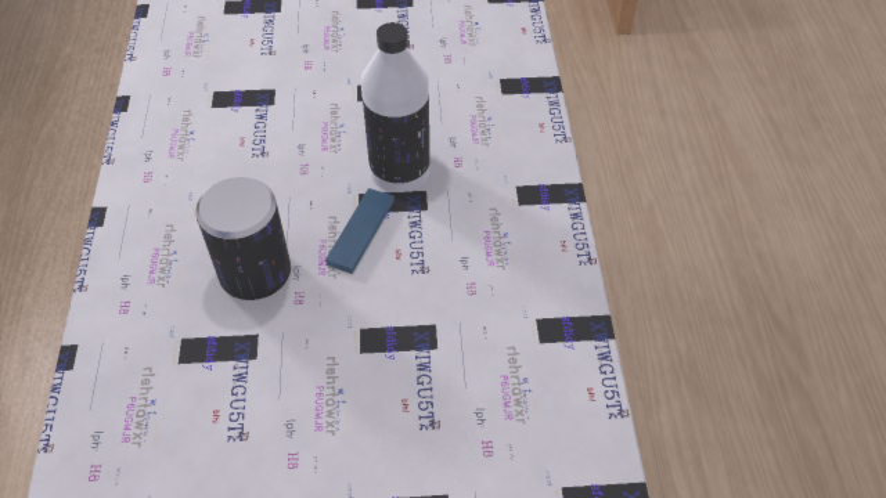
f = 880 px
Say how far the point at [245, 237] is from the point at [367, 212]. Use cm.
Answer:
about 17.3 centimeters
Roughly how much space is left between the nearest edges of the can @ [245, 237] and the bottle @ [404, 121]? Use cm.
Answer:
about 13.1 centimeters
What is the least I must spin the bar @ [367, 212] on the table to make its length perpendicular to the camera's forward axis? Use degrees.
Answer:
about 68 deg
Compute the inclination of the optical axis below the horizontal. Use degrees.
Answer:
about 53 deg
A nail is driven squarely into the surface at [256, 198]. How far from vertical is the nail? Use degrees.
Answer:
about 0 deg
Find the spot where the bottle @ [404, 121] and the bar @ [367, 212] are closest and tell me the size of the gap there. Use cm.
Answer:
about 1.2 centimeters
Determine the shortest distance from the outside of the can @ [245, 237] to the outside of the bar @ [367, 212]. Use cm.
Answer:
about 3.5 centimeters
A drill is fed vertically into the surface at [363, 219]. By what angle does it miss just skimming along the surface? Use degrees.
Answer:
about 90 deg
